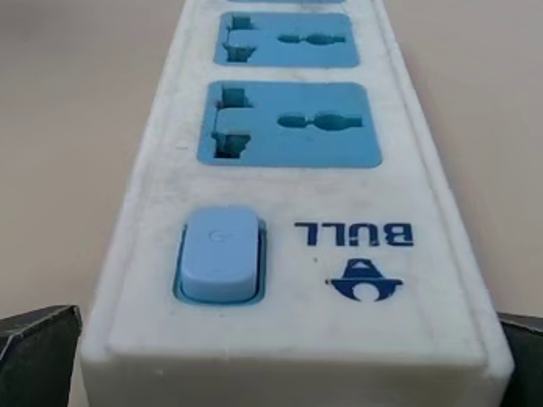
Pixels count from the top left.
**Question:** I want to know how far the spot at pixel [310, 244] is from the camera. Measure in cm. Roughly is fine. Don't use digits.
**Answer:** Nine centimetres

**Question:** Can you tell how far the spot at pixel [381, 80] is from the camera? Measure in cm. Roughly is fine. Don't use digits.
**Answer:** Fourteen centimetres

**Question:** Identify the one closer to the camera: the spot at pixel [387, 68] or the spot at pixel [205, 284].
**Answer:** The spot at pixel [205, 284]

